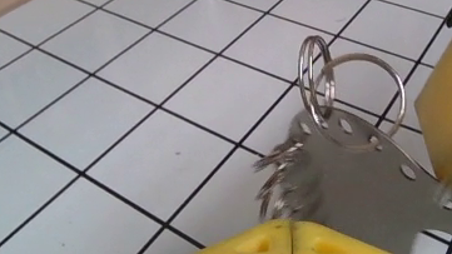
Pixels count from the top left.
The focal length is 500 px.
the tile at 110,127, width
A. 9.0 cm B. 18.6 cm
A.
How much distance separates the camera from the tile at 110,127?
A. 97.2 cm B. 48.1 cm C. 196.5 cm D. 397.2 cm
B.
